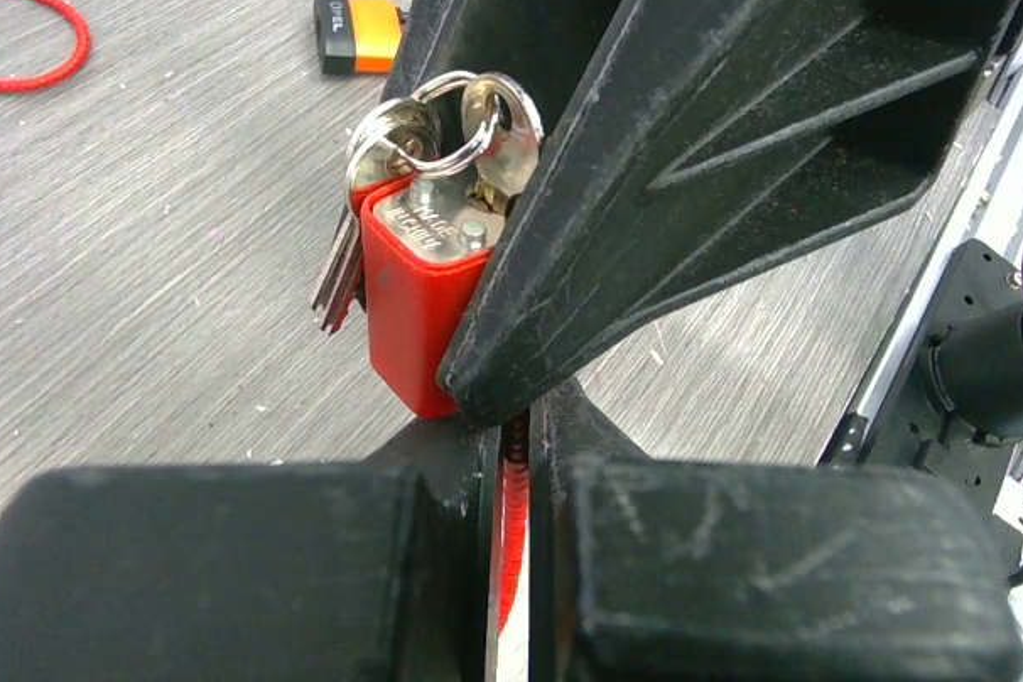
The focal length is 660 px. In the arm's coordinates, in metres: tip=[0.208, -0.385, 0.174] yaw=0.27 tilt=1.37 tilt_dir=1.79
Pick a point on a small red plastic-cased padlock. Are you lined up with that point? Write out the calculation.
Small red plastic-cased padlock: at (429, 242)
Where the gripper would land, going straight down: (512, 355)
Offset right in the picture ≈ -0.027 m
Offset up in the picture ≈ -0.011 m, ignoring height (the point only appears above the landing spot because of the viewpoint)
Picture right, in the arm's axes = (cos(yaw), sin(yaw)) = (cos(0.27), sin(0.27)) = (0.964, 0.267)
Picture up, in the arm's axes = (-sin(yaw), cos(yaw)) = (-0.267, 0.964)
Move = offset right × picture right + offset up × picture up = -0.027 × (0.964, 0.267) + (-0.011) × (-0.267, 0.964) = (-0.023, -0.018) m
Target = tip + move = (0.208, -0.385) + (-0.023, -0.018) = (0.185, -0.403) m
Length of the move = √((-0.023)² + (-0.018)²) = 0.029 m
Lined up (within 0.02 m)? 0.029 ≥ 0.02, so no
